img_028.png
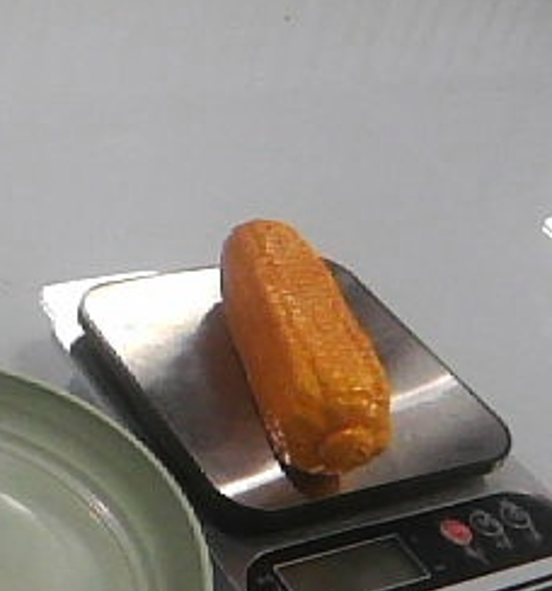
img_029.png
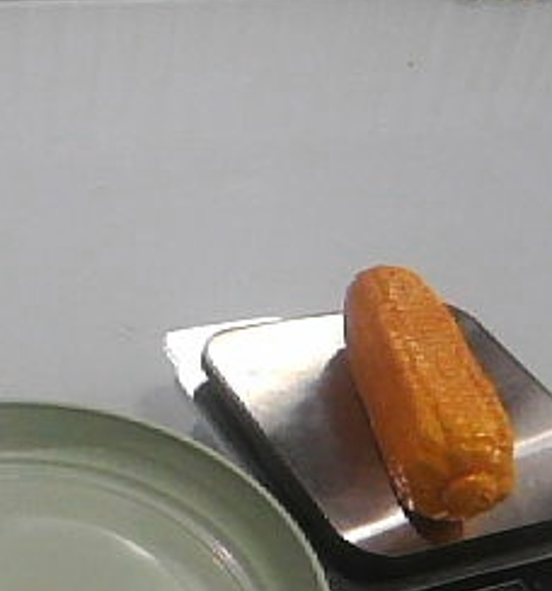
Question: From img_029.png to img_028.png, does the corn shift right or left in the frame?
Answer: Left

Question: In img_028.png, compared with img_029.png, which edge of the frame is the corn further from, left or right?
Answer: Right

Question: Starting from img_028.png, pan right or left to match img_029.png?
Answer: Left

